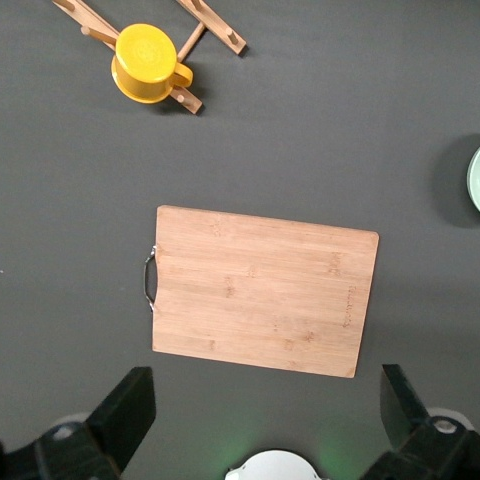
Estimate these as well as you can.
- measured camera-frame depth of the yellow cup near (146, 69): 444 mm
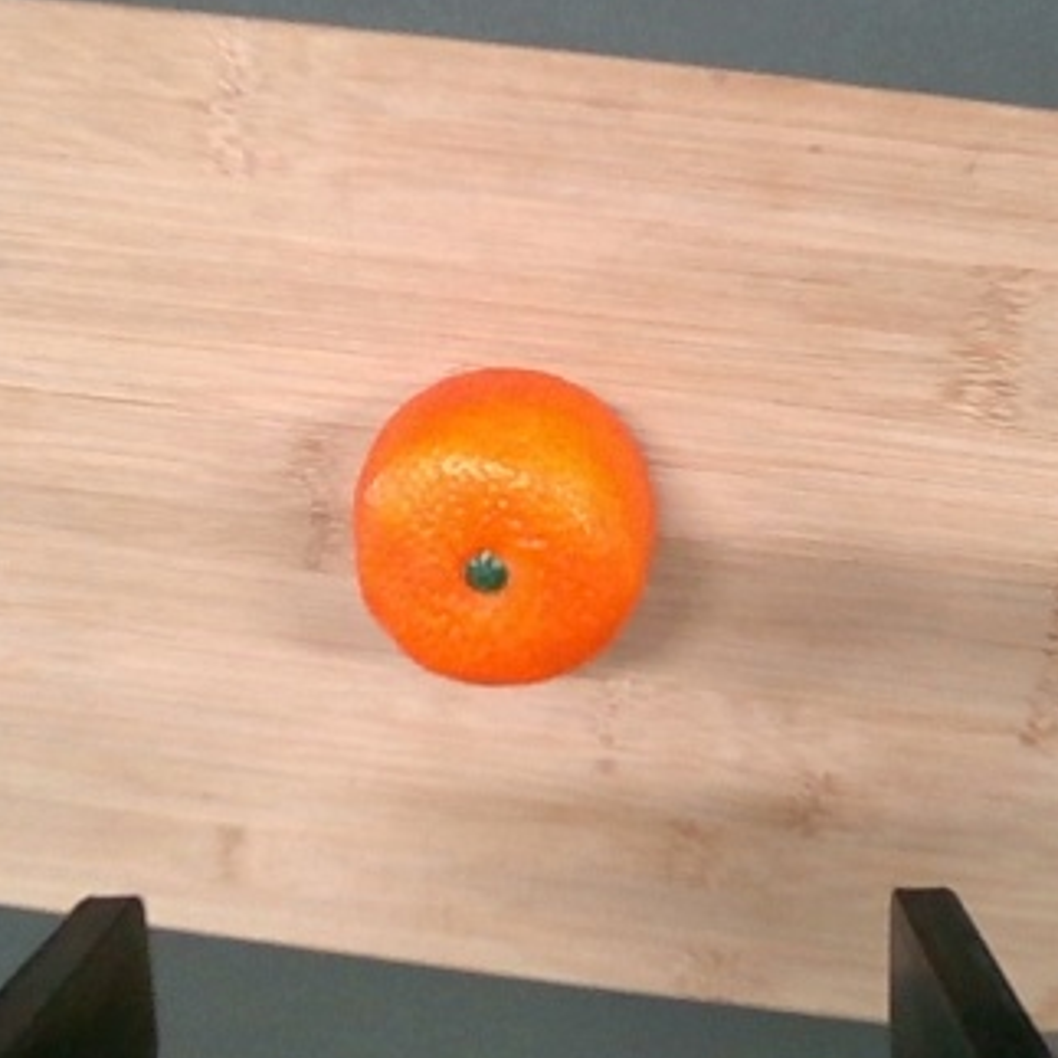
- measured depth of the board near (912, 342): 297 mm
